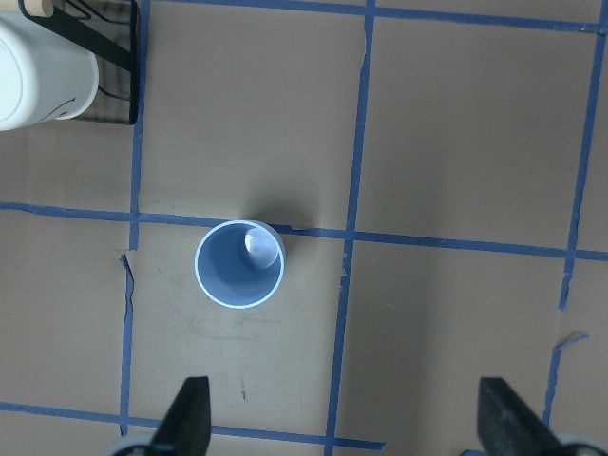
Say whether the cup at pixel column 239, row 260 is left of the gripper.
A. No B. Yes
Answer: B.
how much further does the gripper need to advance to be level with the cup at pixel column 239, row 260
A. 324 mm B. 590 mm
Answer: A.
